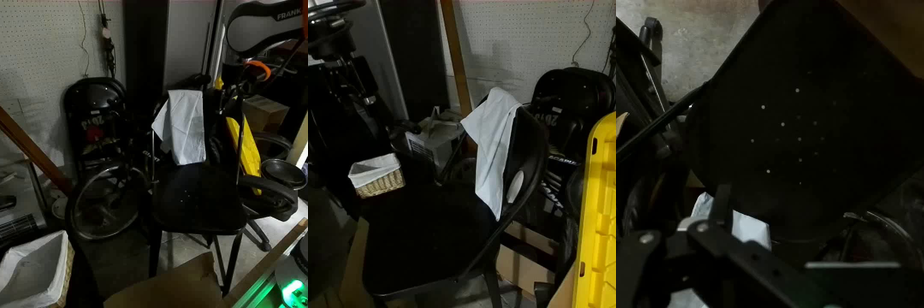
Prompt: hey which is further back, point <747, 203> or point <873, 28>
Response: point <747, 203>

Prompt: whats closer to the camera point <682, 50> or the seat @ <826, 111>
Response: the seat @ <826, 111>

Prompt: Say the depth of the towel @ <750, 229>. (Unit: meters)
Response: about 0.621m

Prompt: Compared with point <706, 43>, is point <763, 201> closer to the camera? True or false?
Response: true

